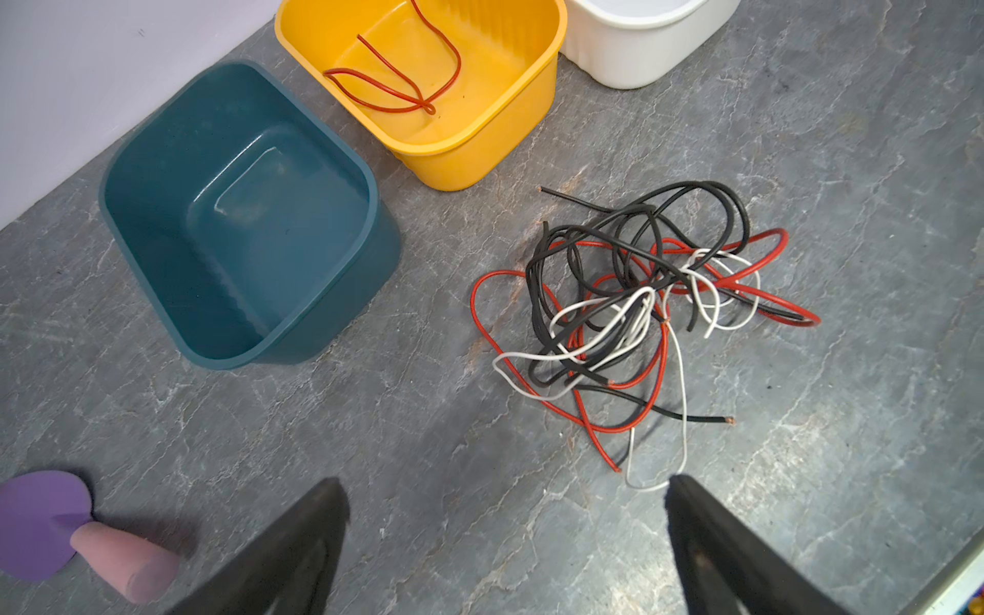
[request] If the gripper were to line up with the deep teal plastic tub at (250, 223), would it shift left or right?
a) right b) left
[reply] b) left
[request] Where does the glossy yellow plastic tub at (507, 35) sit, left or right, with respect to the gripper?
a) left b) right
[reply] b) right
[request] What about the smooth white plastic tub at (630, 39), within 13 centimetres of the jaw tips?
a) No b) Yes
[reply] a) No
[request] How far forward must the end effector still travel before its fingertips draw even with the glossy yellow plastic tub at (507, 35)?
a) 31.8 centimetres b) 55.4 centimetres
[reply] a) 31.8 centimetres
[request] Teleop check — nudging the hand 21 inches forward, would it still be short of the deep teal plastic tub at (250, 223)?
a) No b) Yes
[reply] a) No
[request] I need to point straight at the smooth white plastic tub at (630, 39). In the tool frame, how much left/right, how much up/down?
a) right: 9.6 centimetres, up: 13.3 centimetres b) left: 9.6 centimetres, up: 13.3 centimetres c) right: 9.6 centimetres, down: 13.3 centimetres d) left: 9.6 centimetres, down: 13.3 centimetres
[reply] a) right: 9.6 centimetres, up: 13.3 centimetres
